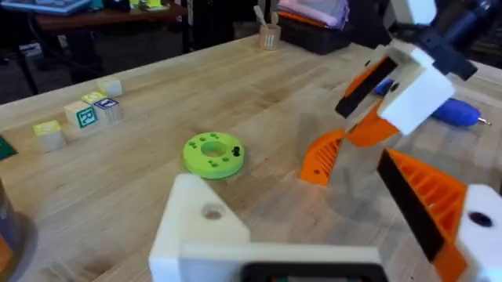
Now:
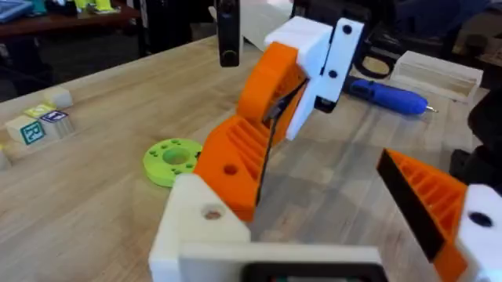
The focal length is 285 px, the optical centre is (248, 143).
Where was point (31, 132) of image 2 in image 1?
[85, 117]
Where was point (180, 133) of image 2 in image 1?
[218, 127]
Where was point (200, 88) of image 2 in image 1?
[240, 85]
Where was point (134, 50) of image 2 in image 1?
[178, 47]
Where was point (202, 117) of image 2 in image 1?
[241, 114]
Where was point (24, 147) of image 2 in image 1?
[78, 130]
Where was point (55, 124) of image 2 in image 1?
[106, 110]
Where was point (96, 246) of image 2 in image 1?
[136, 226]
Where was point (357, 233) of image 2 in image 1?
[391, 242]
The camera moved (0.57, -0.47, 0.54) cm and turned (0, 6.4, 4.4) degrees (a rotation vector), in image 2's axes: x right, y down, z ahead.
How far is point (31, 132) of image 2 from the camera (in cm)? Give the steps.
Match in image 1: (85, 117)
Lens distortion: small
Without the rotation = (85, 117) rotated by (0, -6.4, -4.4) degrees = (38, 130)
Parallax in x = 38 − 31 = 7 px, too small to triangulate
Estimated depth ≈ 41.8 cm
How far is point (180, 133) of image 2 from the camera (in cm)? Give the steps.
Match in image 1: (218, 127)
Lens distortion: small
Without the rotation = (218, 127) rotated by (0, -6.4, -4.4) degrees = (184, 130)
Parallax in x = 184 − 180 = 4 px, too small to triangulate
Estimated depth ≈ 47.4 cm
